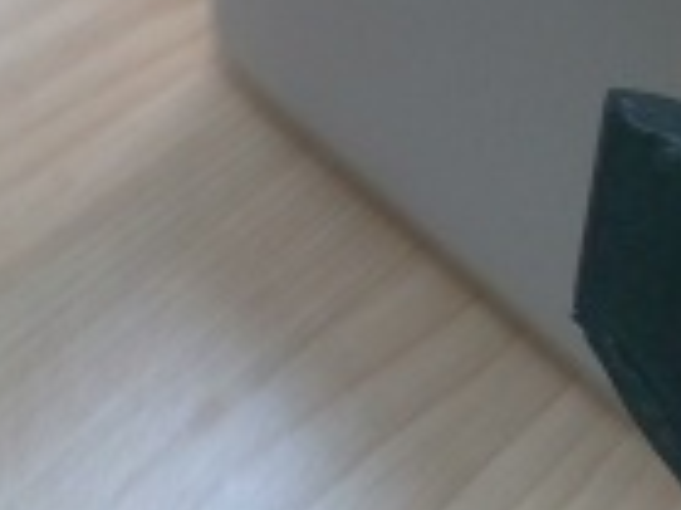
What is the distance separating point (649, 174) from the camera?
98mm

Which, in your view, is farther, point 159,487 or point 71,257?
point 71,257

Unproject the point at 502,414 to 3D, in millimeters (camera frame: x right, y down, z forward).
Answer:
(31, 31, 219)

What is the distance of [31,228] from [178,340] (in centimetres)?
4.5

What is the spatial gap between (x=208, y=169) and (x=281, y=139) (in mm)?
19

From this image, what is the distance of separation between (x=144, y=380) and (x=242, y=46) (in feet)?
0.261

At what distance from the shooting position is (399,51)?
197 millimetres

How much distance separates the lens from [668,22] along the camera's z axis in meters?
0.147

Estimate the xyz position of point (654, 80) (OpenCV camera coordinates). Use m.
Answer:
(0.044, -0.025, 0.156)

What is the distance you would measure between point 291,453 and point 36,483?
0.164 feet

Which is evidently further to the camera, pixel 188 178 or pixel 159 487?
pixel 188 178

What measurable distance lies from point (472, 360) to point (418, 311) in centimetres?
1.5

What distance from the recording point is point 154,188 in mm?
243

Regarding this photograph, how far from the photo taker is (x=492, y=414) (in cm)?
21.9

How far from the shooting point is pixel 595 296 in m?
0.108

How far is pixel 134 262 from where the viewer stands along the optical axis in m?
0.233

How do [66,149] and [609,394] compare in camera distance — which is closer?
[609,394]

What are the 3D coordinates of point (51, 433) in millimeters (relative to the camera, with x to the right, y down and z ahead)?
(-58, 36, 211)

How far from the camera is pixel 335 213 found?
0.798 feet

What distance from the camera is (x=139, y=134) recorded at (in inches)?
9.92

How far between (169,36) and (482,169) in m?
0.107
